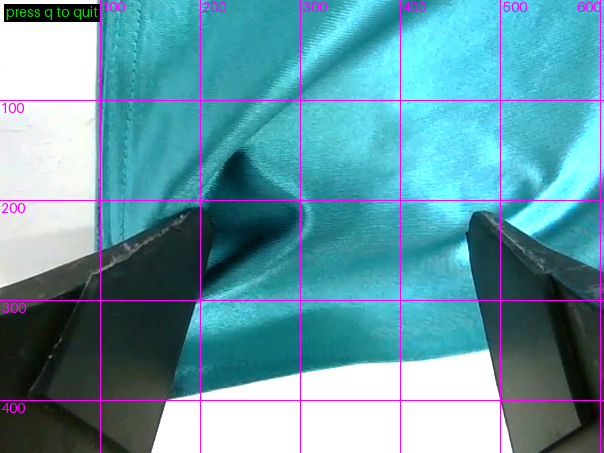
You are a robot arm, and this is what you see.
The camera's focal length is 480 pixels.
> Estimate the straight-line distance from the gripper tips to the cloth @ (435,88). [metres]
It's 0.055 m.
